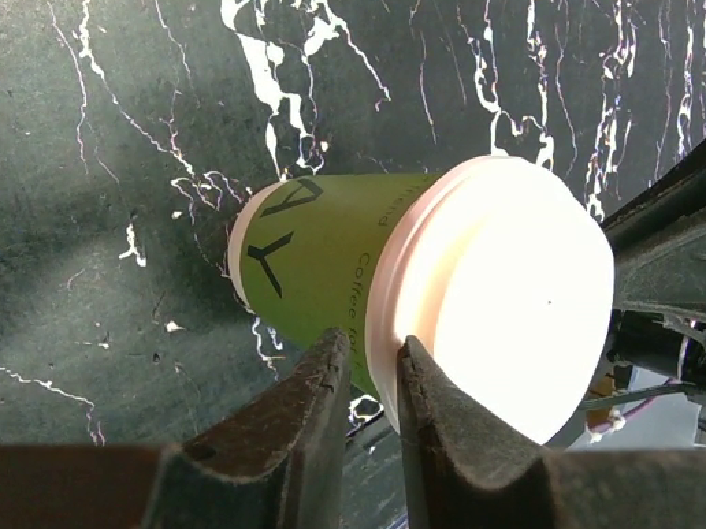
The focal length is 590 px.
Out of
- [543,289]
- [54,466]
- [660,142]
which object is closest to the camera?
[54,466]

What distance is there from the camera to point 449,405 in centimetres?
9.4

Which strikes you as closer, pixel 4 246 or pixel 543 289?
pixel 543 289

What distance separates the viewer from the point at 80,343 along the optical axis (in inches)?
8.18

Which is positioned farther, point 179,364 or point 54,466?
point 179,364

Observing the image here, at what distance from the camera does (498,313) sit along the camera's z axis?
0.158m

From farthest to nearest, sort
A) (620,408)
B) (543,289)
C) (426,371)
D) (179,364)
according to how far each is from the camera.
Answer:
(620,408), (179,364), (543,289), (426,371)

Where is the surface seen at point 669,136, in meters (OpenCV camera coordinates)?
(0.268, -0.109, 0.486)

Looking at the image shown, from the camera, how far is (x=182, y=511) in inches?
1.55

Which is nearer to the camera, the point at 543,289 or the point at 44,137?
the point at 543,289

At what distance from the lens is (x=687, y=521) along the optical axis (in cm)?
3.0

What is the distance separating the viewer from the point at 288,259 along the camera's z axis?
19.8 cm

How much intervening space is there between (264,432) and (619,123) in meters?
0.420

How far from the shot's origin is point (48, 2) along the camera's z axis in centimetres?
18.2

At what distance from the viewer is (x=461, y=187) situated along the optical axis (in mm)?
155

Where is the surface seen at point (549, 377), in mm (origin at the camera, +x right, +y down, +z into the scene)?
(58, 34, 172)

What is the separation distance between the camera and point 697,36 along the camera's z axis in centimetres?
48.6

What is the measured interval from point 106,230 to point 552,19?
11.10 inches

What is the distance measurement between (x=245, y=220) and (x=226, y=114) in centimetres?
4.1

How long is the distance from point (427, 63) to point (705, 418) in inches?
25.62

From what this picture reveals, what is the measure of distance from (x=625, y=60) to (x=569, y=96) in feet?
0.255

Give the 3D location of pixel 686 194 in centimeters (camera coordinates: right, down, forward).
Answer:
(11.0, -2.3, 18.9)

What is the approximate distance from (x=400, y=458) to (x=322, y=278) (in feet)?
0.642
